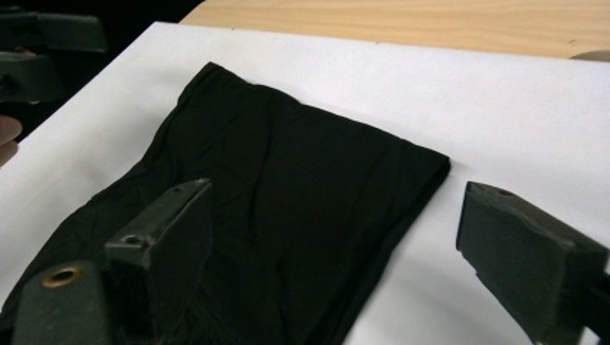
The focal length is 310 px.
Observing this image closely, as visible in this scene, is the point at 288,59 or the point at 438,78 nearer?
the point at 438,78

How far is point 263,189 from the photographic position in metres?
0.194

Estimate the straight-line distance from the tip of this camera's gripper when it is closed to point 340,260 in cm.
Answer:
5.6

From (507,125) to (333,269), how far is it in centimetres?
12.6

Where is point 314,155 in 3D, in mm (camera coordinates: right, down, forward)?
(6, -10, 196)

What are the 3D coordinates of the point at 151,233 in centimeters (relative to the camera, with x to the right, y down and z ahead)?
(-3.2, 1.3, 6.6)

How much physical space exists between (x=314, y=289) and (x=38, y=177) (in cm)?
36.5

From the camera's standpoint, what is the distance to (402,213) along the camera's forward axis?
15.5cm

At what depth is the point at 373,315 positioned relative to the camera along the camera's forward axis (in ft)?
0.478

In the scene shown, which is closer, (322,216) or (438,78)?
(322,216)

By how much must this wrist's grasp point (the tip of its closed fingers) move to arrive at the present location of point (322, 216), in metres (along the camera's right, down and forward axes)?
(0.001, 0.017, 0.058)

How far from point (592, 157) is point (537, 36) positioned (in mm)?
130

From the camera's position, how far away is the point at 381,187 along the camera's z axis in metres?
0.166

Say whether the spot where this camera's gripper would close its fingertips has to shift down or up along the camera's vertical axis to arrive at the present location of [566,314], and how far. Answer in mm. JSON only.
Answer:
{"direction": "down", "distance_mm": 20}

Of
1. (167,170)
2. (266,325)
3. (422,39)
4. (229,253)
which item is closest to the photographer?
(266,325)

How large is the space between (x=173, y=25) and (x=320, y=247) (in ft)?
1.460

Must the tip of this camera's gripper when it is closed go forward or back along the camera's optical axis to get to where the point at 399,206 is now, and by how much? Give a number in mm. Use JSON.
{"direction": "forward", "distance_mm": 45}

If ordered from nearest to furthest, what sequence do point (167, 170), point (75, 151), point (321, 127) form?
point (321, 127) → point (167, 170) → point (75, 151)

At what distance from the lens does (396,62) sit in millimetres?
239

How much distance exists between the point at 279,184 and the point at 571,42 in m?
0.226

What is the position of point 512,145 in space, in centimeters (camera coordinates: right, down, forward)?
(11.2, -1.4, 16.7)

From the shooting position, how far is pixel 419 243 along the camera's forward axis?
157 mm

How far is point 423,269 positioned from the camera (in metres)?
0.149

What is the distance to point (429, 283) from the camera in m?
0.144

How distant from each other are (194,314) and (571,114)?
22.6 centimetres

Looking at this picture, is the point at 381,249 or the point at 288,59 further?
the point at 288,59

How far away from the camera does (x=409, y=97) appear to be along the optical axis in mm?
215
